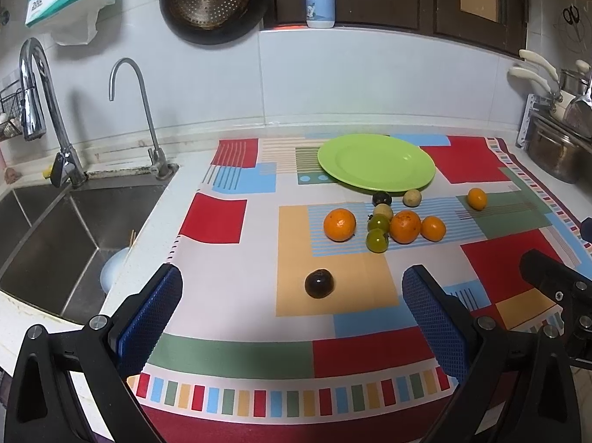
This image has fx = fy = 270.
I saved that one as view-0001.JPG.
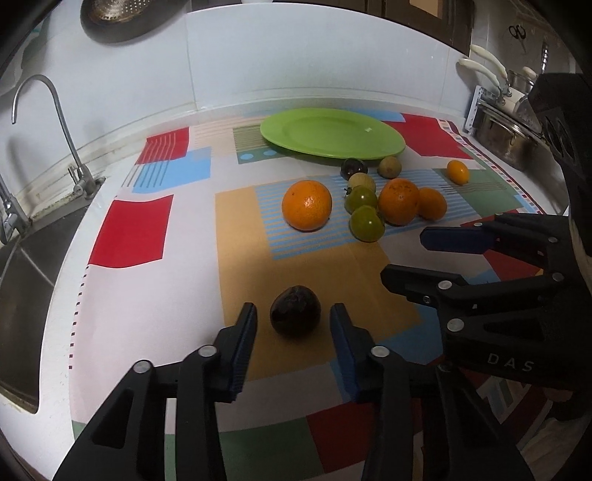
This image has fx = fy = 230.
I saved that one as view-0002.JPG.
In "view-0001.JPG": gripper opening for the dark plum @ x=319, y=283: 3.0 cm.
